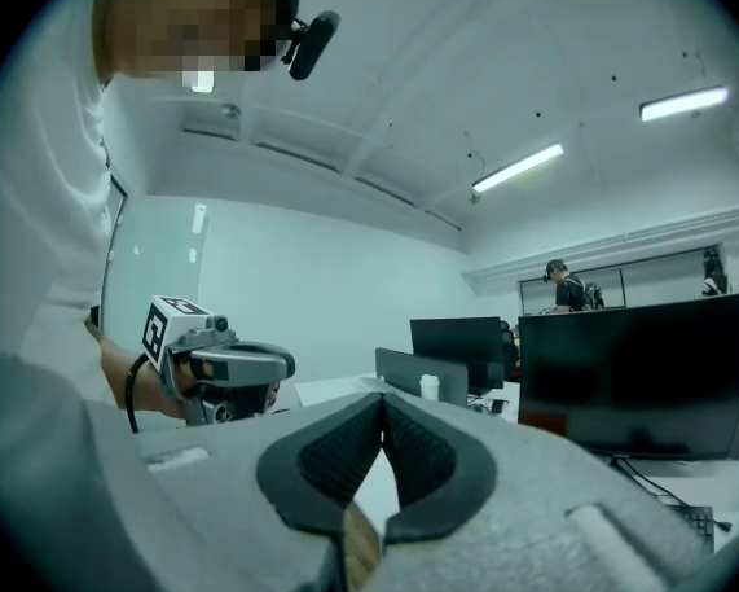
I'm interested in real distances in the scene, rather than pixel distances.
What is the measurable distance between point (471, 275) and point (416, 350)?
2937mm

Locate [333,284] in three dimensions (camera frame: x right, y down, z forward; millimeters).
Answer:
(-432, -138, 2312)

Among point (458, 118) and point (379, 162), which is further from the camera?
point (379, 162)

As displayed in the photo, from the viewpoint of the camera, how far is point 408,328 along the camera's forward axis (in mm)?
2767

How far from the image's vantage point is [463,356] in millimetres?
980

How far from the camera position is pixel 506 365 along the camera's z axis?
1.200 metres

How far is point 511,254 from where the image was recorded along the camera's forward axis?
307.4 centimetres

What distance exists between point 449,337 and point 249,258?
6.609 feet

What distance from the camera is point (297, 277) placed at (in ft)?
6.928

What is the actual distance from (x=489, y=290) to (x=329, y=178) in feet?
11.811

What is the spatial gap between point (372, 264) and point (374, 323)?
0.779m

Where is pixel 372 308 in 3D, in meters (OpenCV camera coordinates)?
(0.032, 0.168, 2.520)

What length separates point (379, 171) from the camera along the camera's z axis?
9.408ft

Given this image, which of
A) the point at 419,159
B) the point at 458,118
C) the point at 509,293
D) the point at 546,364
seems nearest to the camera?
the point at 546,364

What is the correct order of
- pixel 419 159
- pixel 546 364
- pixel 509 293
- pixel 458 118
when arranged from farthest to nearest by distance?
pixel 509 293 > pixel 419 159 > pixel 458 118 > pixel 546 364

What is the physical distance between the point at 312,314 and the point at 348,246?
38.17 inches

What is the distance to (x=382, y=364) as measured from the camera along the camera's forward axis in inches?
54.86

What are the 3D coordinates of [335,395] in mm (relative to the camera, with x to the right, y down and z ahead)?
(-222, 639, 1178)

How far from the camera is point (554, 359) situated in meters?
0.366

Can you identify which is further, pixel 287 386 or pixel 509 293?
pixel 509 293

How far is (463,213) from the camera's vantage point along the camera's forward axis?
12.186 ft

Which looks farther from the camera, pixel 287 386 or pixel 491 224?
pixel 491 224

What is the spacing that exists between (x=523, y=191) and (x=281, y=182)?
13.229ft
